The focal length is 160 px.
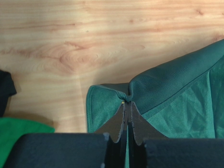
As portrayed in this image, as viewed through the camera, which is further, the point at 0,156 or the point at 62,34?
the point at 62,34

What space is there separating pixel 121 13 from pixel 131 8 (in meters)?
0.022

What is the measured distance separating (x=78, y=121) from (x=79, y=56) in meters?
0.111

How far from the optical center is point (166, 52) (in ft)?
0.952

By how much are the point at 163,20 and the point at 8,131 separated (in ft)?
1.041

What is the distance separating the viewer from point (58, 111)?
26.6 cm

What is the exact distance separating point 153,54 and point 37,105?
21.8 cm

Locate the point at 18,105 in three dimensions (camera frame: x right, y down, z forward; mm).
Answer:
(-146, 33, 261)

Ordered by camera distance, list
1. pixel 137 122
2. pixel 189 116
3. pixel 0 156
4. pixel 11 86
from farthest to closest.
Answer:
1. pixel 189 116
2. pixel 11 86
3. pixel 0 156
4. pixel 137 122

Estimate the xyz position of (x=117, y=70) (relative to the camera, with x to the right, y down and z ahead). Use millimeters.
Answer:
(11, -25, 280)

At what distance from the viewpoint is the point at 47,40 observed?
10.70 inches

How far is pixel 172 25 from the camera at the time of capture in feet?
0.970

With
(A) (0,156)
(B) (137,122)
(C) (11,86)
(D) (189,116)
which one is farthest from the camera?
(D) (189,116)

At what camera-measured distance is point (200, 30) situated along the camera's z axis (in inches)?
11.84

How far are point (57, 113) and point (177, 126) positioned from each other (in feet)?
0.693

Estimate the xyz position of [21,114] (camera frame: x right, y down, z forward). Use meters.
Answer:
(-0.142, 0.048, 0.260)

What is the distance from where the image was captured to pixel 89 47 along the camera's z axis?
10.94 inches

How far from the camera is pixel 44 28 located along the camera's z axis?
273 millimetres

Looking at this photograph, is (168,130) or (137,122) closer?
(137,122)

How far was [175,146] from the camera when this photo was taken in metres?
0.030

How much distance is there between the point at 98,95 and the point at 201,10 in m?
0.272

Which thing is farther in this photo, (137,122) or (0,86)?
(0,86)

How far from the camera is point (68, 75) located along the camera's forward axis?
0.271 meters
